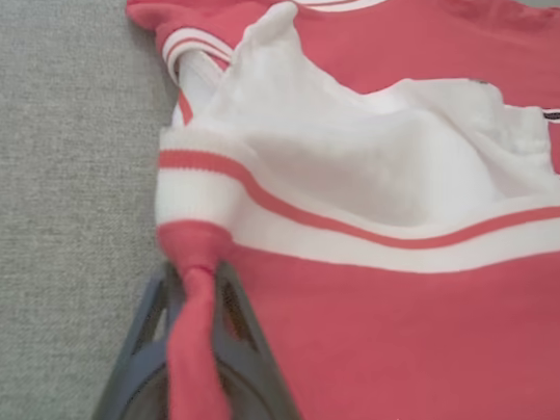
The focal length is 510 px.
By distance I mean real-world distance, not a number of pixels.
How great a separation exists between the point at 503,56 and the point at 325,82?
113 millimetres

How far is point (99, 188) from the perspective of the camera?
0.149m

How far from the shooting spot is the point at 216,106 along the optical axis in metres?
0.159

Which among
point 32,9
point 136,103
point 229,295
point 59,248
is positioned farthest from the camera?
point 32,9

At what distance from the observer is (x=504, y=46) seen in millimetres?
270

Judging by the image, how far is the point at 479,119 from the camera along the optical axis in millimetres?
199

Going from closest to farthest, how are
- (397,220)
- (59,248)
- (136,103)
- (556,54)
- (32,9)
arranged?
1. (59,248)
2. (397,220)
3. (136,103)
4. (32,9)
5. (556,54)

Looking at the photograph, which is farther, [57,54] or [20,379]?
[57,54]

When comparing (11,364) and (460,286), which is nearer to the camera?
(11,364)

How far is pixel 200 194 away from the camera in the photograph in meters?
0.100

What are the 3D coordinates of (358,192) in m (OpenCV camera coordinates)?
(0.021, -0.005, 0.148)

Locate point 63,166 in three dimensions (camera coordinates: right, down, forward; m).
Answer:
(-0.067, -0.014, 0.150)

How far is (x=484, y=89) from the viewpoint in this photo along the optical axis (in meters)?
0.209

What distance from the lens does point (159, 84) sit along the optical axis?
0.190 metres

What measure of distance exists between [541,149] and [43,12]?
20.6 cm

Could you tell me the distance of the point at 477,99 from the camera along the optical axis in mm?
205

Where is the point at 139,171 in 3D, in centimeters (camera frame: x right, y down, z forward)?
(-4.4, -1.3, 15.7)

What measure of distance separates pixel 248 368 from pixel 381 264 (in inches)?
2.93

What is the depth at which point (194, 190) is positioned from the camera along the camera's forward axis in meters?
0.101

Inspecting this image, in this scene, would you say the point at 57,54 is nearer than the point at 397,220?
No

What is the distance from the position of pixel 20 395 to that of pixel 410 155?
0.423 feet

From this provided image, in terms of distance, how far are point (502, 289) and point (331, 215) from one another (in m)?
0.050
